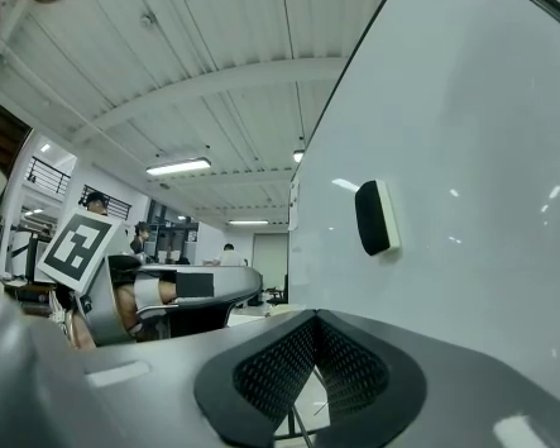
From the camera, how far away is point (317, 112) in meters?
1.810

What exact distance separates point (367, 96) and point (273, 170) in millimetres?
2870

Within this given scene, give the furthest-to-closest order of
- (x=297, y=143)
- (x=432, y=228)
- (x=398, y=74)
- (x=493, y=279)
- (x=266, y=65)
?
1. (x=297, y=143)
2. (x=266, y=65)
3. (x=398, y=74)
4. (x=432, y=228)
5. (x=493, y=279)

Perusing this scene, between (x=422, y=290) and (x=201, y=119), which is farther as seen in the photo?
(x=201, y=119)

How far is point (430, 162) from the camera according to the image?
0.166 metres

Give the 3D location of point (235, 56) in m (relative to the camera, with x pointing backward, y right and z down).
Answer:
(-1.306, -0.432, -1.367)

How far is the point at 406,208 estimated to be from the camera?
0.205 meters

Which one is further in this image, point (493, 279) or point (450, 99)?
point (450, 99)

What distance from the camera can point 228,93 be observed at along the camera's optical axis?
1684 mm

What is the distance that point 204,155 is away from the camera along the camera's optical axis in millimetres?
2768

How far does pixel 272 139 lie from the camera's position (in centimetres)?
234.6

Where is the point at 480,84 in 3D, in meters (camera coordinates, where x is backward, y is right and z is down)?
(-0.090, 0.177, -0.135)

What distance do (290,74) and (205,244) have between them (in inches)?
144.09

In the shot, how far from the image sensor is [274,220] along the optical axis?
3.685m

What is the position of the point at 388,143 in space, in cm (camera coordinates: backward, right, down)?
(-24.3, 15.9, -12.4)

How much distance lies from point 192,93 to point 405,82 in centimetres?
184.5

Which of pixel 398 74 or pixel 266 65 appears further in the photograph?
pixel 266 65

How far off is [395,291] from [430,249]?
0.083 meters

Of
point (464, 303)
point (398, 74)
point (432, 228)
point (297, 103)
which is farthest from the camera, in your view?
point (297, 103)

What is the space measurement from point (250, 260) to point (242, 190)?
4.513ft

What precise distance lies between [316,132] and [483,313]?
0.681 m

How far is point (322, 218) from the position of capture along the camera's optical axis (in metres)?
0.522

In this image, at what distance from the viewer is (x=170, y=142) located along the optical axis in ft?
8.107
